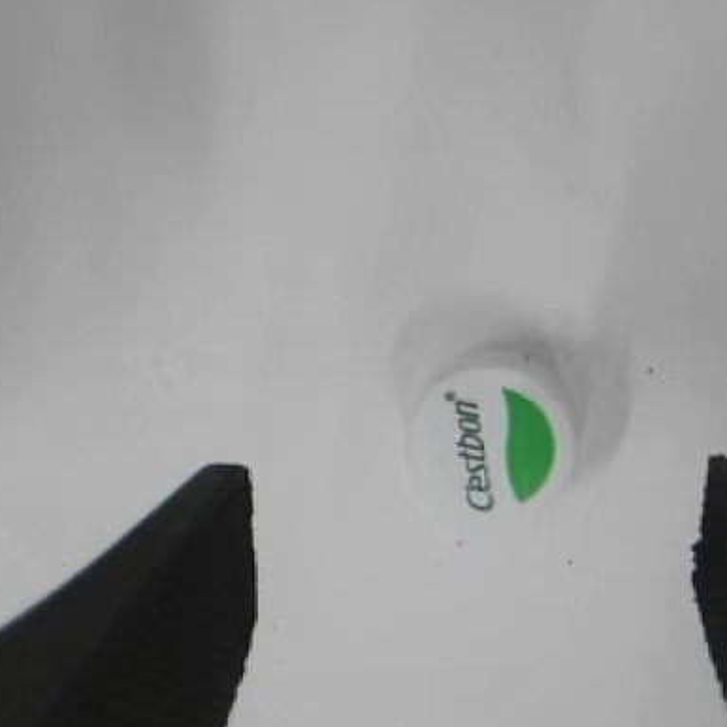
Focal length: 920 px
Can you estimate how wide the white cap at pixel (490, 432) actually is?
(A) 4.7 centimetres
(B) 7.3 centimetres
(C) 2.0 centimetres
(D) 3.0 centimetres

D

